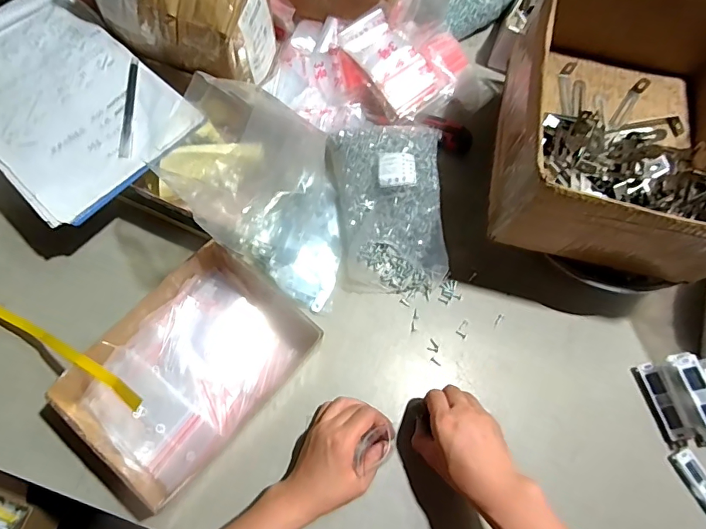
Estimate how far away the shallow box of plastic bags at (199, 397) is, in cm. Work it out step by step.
Edges: (89, 467), (275, 288)
True size: about 29.9 cm
Size in pixels = sqrt((275 - 89)^2 + (467 - 288)^2) = 258 px
Focal length: about 450 px
Depth = focal length * true size / size in pixels = 450 * 29.9 / 258 = 52.2 cm
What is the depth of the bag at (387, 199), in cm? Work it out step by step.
Edges: (382, 125), (395, 294)
True size: about 22.1 cm
Size in pixels = sqrt((395 - 382)^2 + (294 - 125)^2) = 169 px
Depth = focal length * true size / size in pixels = 450 * 22.1 / 169 = 58.8 cm
